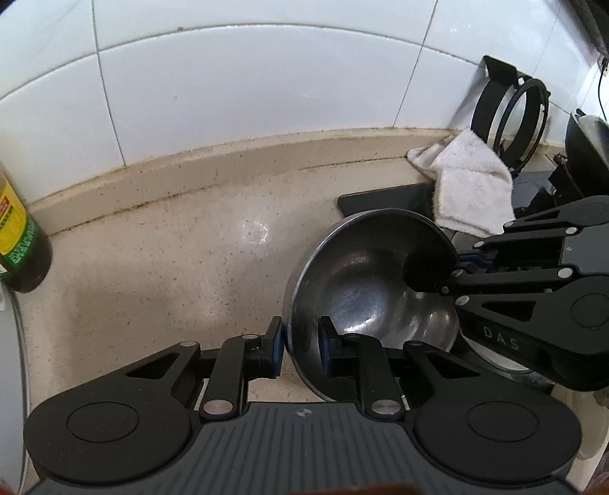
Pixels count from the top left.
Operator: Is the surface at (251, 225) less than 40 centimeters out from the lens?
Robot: yes
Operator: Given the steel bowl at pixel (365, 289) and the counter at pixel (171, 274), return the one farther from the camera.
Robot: the counter
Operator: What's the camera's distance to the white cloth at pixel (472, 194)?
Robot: 31.5 centimeters
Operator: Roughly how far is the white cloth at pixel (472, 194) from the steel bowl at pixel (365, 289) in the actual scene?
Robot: 25.1 centimeters
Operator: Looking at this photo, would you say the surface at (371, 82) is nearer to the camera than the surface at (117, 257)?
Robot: no
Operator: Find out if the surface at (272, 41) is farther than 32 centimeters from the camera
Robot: no
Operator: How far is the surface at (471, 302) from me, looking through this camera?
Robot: 10.9 centimeters
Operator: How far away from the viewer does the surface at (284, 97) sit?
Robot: 25.3 centimeters
